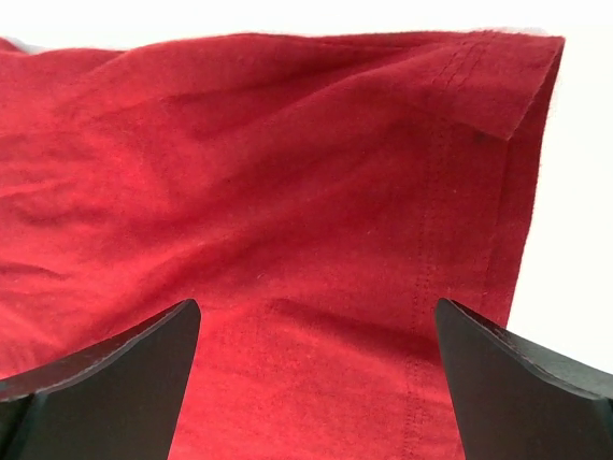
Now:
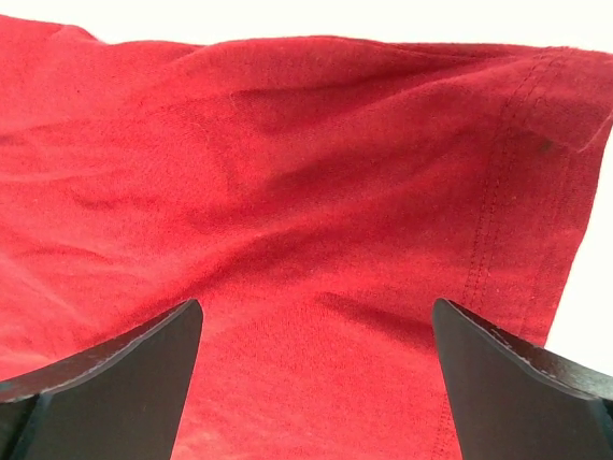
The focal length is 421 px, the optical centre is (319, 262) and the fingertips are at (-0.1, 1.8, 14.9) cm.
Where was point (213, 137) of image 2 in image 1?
[148, 145]
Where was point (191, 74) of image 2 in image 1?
[115, 82]
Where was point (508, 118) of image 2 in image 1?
[431, 109]
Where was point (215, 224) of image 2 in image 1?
[160, 234]
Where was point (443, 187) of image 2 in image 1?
[382, 184]
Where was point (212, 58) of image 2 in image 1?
[133, 64]
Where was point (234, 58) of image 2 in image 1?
[156, 62]
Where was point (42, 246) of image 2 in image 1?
out of view
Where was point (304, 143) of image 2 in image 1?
[238, 146]
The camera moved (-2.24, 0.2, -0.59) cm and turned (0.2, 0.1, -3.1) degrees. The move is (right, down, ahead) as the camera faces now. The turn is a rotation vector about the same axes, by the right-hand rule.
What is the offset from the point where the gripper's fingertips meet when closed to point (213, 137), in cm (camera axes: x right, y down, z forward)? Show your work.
In image 1: (148, 145)
Lens distortion: small
Without the rotation = (148, 145) rotated by (-0.2, -0.1, 3.1) degrees = (154, 137)
Parallax in x = 154 - 213 = -59 px
Pixels from centre = 154 - 319 = -165 px
Depth = (focal length × move right - pixels from centre × move ahead) / parallax = (421 × (-2.24) - (-165) × (-0.59)) / (-59) = (-943.04 - 97.35) / (-59) = -1040.39 / (-59) = 17.6 cm
Right of the camera = (x - centre x) × depth / focal length = (213 - 319) × 17.6 / 421 = -4.4 cm
Down from the camera = (y - centre y) × depth / focal length = (137 - 262) × 17.6 / 421 = -5.2 cm
Offset = (right, down, depth) - fingertips = (-4.4, -5.2, 17.6) - (-0.1, 1.8, 14.9) = (-4.3, -7.0, 2.7) cm
Between the fingers? no
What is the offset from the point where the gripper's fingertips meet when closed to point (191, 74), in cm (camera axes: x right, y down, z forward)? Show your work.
In image 1: (115, 82)
Lens distortion: small
Without the rotation = (115, 82) rotated by (-0.2, -0.1, 3.1) degrees = (124, 73)
Parallax in x = 124 - 191 = -67 px
Pixels from centre = 124 - 319 = -195 px
Depth = (focal length × move right - pixels from centre × move ahead) / parallax = (421 × (-2.24) - (-195) × (-0.59)) / (-67) = (-943.04 - 115.05) / (-67) = -1058.09 / (-67) = 15.8 cm
Right of the camera = (x - centre x) × depth / focal length = (191 - 319) × 15.8 / 421 = -4.8 cm
Down from the camera = (y - centre y) × depth / focal length = (74 - 262) × 15.8 / 421 = -7.1 cm
Offset = (right, down, depth) - fingertips = (-4.8, -7.1, 15.8) - (-0.1, 1.8, 14.9) = (-4.7, -8.9, 0.9) cm
Between the fingers? no
